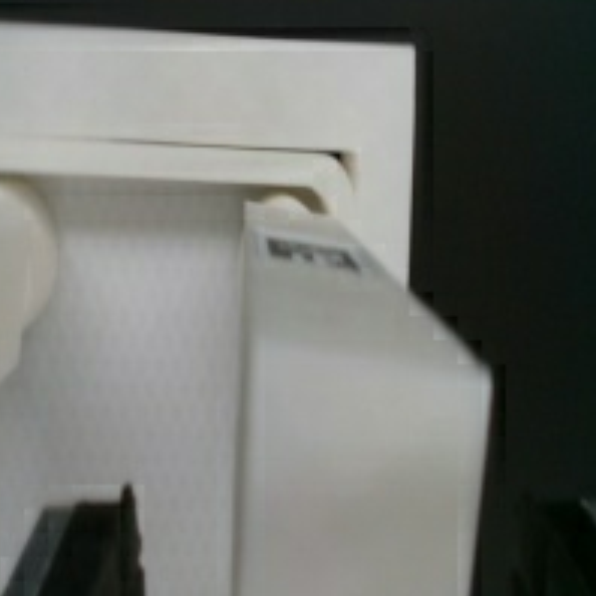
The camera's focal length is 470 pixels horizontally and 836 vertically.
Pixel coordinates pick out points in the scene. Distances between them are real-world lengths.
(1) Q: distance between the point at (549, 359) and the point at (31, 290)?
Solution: 21.0 cm.
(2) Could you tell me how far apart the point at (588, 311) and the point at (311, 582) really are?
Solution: 20.0 cm.
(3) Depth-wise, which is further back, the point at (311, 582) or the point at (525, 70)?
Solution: The point at (525, 70).
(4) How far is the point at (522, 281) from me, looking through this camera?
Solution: 20.8 cm.
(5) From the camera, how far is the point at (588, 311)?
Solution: 21.4 cm.
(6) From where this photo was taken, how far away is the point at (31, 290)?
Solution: 16.2 cm.
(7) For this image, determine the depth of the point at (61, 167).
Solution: 15.5 cm.
